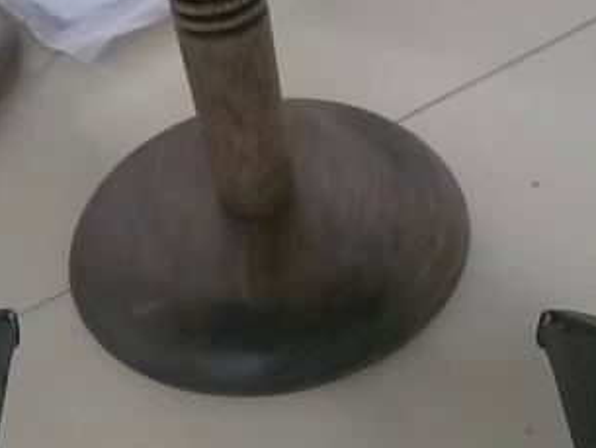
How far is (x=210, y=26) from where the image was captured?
0.227 meters

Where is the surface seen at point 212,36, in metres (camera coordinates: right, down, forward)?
(-0.026, -0.055, 0.229)

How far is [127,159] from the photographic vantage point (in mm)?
317

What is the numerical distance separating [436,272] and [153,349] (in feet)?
0.317

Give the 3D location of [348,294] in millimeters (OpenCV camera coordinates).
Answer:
(16, 23, 253)

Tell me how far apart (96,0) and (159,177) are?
15.3 centimetres

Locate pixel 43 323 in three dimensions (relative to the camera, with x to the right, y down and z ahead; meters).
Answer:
(-0.092, 0.036, 0.272)

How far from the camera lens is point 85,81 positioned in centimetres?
38.6

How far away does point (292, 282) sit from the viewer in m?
0.258

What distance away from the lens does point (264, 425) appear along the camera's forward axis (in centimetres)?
23.0

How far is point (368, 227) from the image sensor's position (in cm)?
27.3

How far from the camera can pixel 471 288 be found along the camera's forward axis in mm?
264

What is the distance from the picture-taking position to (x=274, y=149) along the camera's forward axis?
0.874 feet

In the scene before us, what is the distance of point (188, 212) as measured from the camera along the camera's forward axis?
11.24 inches

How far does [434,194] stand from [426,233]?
21 mm

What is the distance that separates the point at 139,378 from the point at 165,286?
0.033 m
